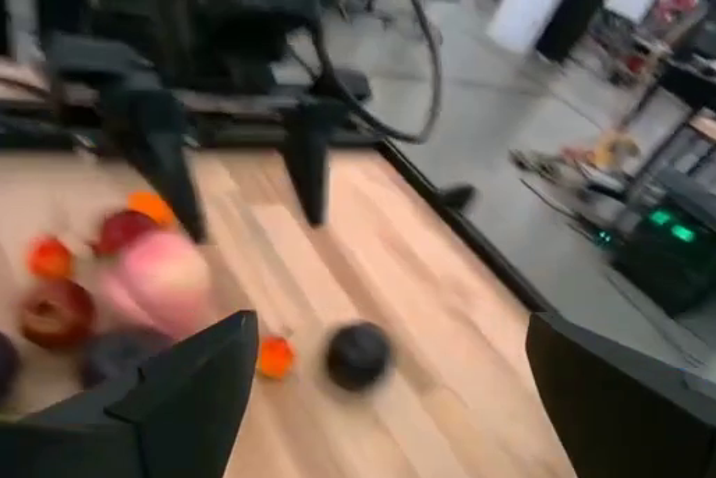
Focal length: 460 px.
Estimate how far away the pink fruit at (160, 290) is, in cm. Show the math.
Actual size: about 6.6 cm
Endpoints: (131, 320), (199, 252)
Size in pixels = sqrt((199 - 131)^2 + (320 - 252)^2) = 96 px
Depth = focal length * actual size / size in pixels = 460 * 6.6 / 96 = 31.6 cm
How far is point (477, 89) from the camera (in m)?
4.39
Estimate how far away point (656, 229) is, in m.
2.61
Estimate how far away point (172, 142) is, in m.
0.22
